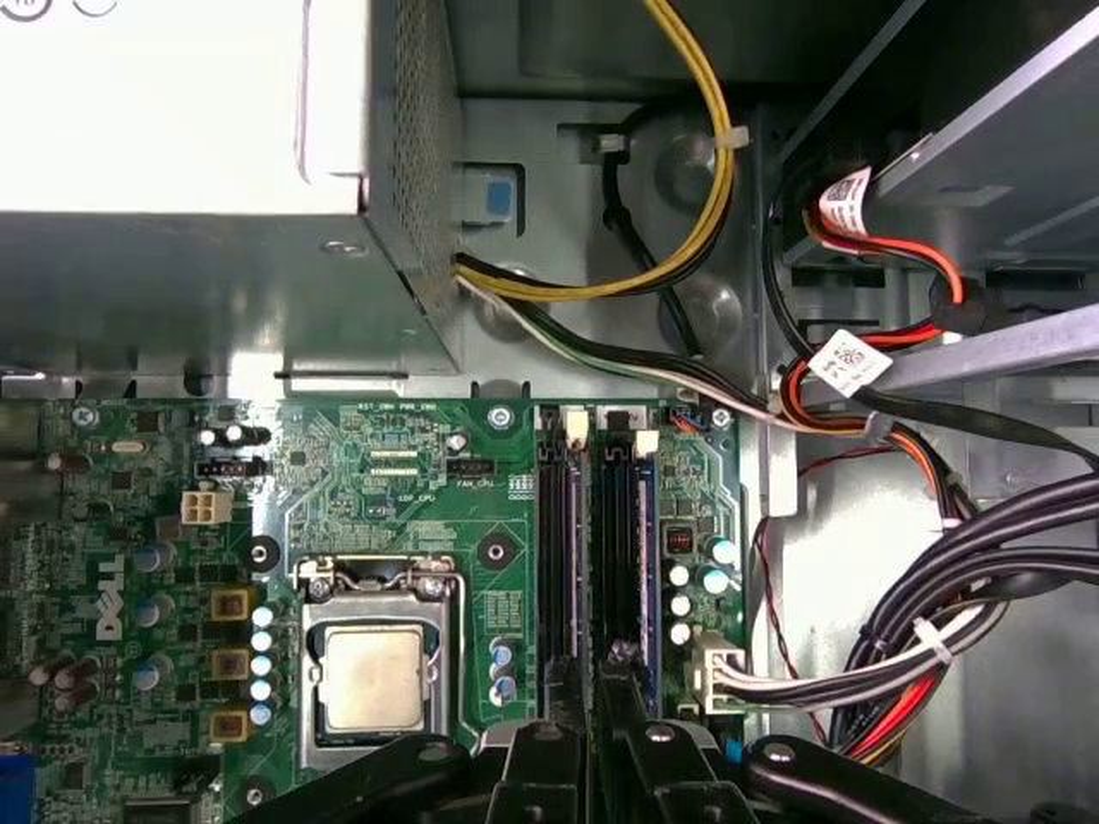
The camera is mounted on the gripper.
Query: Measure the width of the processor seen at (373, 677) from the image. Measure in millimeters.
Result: about 30 millimeters
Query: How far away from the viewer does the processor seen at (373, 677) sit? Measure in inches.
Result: about 8 inches
